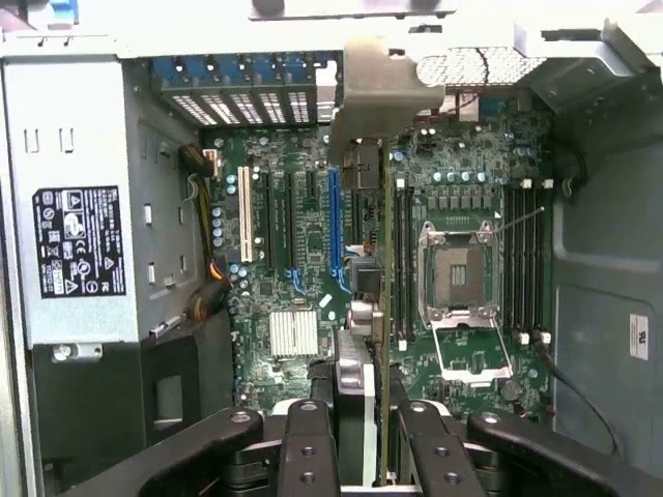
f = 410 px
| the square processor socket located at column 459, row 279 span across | 7.7 centimetres. |
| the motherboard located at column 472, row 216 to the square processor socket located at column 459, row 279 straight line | 6.0 centimetres. |
